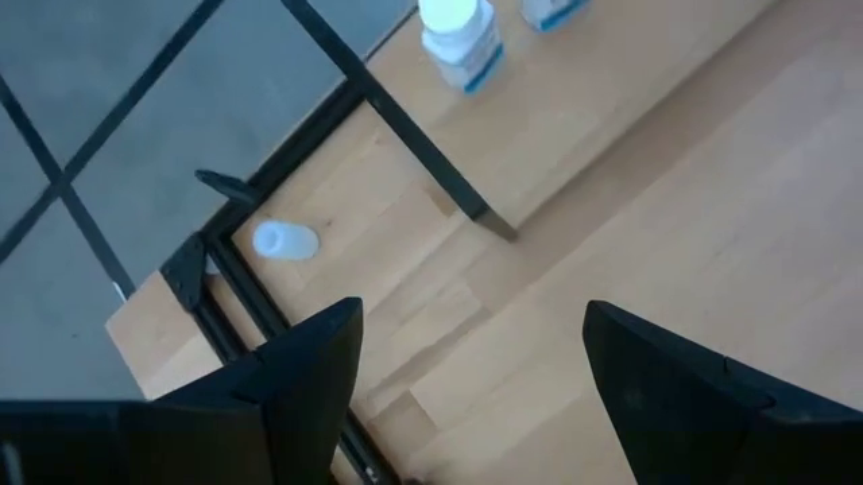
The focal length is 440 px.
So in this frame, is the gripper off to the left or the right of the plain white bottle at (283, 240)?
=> right
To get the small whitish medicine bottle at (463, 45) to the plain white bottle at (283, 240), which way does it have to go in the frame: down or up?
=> down
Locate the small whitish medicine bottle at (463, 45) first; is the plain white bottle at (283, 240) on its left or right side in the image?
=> left
